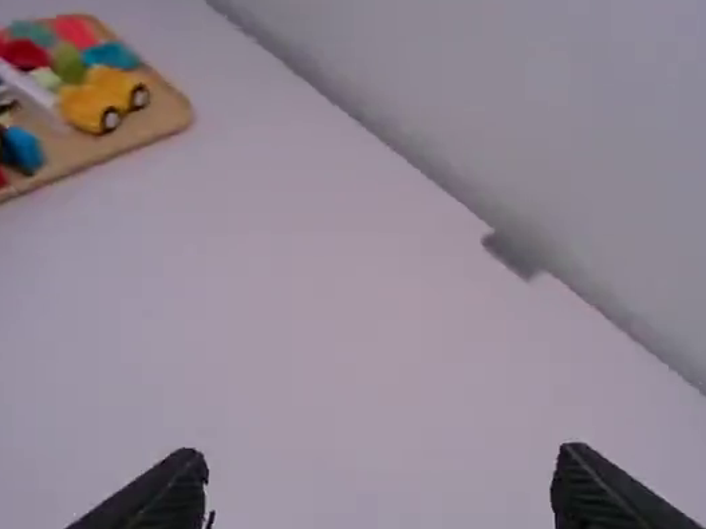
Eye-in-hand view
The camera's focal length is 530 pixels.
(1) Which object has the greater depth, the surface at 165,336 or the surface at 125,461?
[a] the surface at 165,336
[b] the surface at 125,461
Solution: a
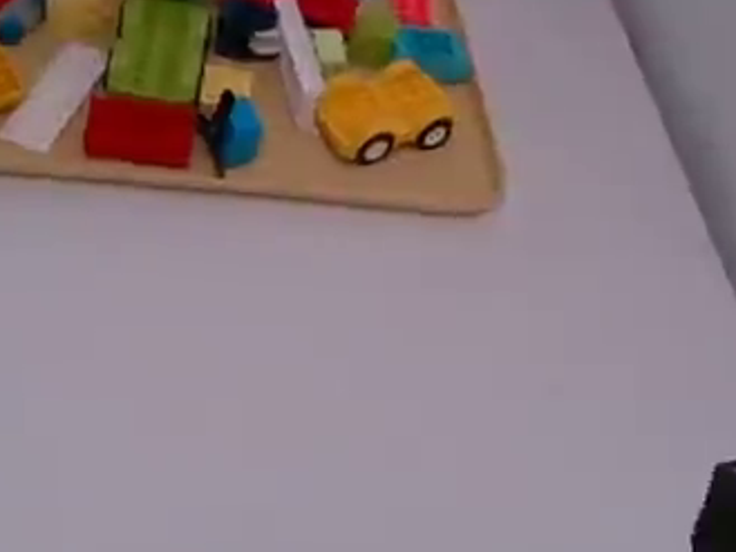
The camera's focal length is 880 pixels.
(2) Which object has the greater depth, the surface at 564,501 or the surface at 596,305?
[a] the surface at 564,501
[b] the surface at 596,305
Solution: b
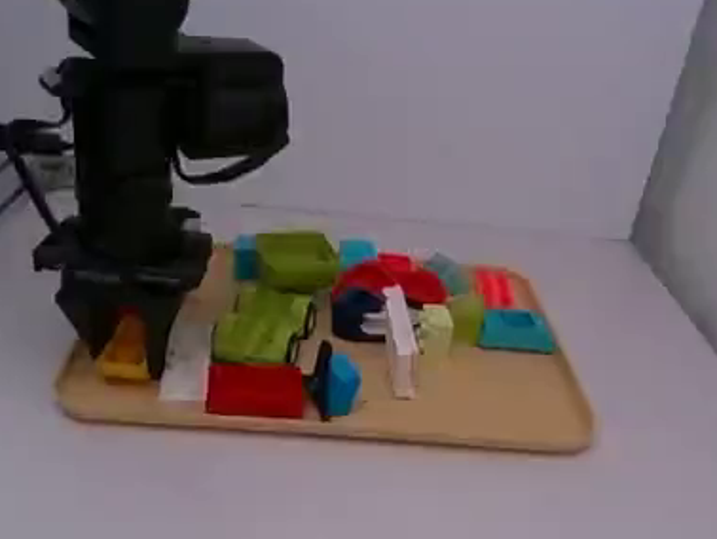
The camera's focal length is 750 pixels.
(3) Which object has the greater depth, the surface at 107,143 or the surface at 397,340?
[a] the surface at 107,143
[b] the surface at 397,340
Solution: b
